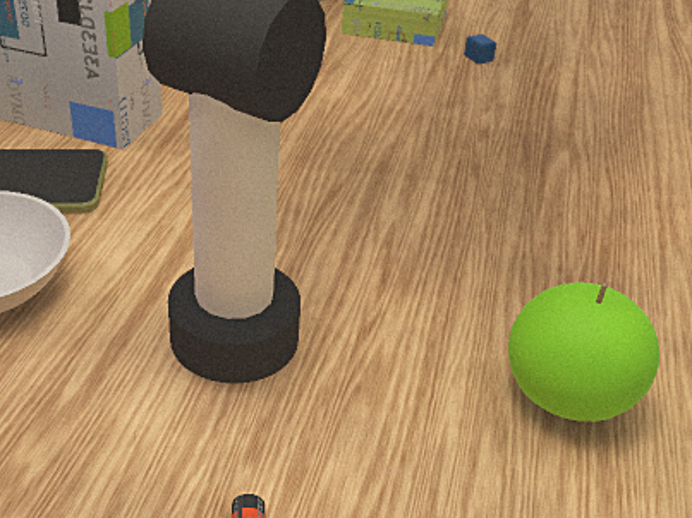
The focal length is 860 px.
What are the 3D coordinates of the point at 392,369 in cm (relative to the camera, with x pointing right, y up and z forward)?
(2.4, -5.8, 45.9)

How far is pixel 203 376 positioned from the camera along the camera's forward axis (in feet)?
1.43

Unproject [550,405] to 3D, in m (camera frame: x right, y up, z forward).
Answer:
(0.095, -0.069, 0.421)

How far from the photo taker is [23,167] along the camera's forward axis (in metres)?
0.57

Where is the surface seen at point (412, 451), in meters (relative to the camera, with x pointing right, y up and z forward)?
(0.031, -0.092, 0.415)

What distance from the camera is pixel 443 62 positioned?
76.7 cm

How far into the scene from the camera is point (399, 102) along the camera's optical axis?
2.306ft

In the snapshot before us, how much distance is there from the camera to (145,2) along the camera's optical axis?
591 mm

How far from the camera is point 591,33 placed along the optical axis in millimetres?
837

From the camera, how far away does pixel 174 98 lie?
68.3 cm

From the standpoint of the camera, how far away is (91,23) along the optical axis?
1.842ft

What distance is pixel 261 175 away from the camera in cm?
38.3

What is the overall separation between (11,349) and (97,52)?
0.752ft
